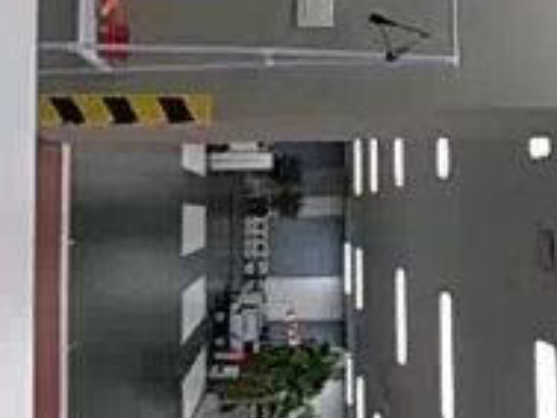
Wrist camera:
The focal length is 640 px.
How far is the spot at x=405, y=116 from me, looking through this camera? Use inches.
88.9 in.

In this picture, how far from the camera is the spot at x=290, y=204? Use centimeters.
1309.0 cm.

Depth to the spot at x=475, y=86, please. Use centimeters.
212.4 cm.

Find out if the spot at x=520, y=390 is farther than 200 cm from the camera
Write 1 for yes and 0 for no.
1

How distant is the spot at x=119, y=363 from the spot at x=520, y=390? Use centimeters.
280.5 cm.

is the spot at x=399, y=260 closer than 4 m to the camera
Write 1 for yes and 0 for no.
0

